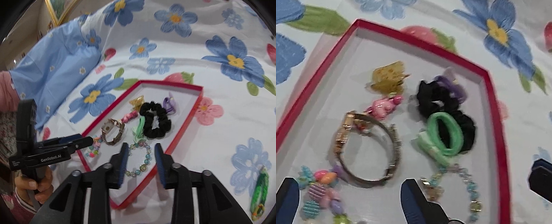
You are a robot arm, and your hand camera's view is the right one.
What's the range from the camera to pixel (427, 149)? Give it in inches. Reply in plain English.

Somewhere near 8.4 inches.

Ranking pixel (435, 217) and pixel (387, 48) by distance from the camera, which comes out farther? Reply in plain English.

The more distant is pixel (387, 48).

How distant is pixel (427, 149) from pixel (435, 217)? Give it in inches. Reply in plain English.

Looks like 5.0 inches.

Depth to pixel (276, 29), please. Give it in inches. Reply in plain English.

Its depth is about 8.5 inches.

Which is the closer of the two, pixel (519, 64) or pixel (284, 201)? Reply in plain English.

Pretty sure it's pixel (284, 201).

What's the camera depth reading for pixel (527, 73)? Give it in inches. Reply in plain English.

19.7 inches or so.

